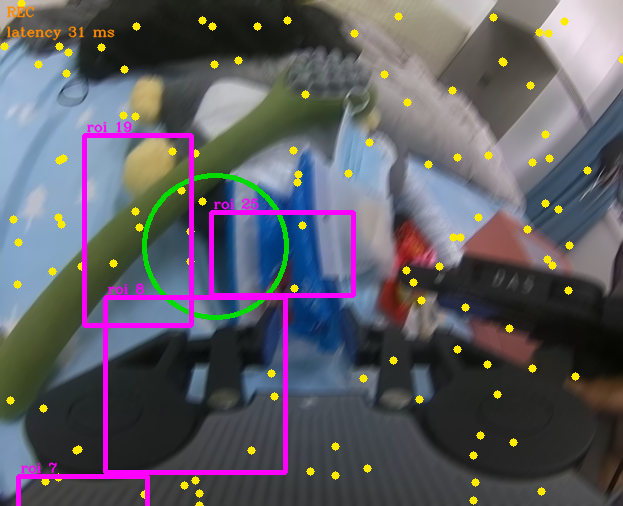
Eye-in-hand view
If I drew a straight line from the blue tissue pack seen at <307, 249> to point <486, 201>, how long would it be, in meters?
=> 0.676m
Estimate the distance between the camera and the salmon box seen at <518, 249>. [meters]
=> 0.307m
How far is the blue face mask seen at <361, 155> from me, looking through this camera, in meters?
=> 0.269m
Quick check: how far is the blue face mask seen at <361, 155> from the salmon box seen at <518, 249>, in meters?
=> 0.238m
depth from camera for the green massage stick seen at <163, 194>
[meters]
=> 0.162m
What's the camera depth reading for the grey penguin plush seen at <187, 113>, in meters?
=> 0.226m
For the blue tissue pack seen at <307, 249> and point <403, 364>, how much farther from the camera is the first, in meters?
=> 0.094m
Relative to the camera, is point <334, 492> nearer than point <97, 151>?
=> yes
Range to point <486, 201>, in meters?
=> 0.655m
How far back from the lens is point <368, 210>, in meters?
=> 0.227m
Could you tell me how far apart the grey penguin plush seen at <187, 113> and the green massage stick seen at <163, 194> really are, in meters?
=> 0.110m
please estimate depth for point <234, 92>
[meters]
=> 0.238m
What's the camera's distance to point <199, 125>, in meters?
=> 0.219m
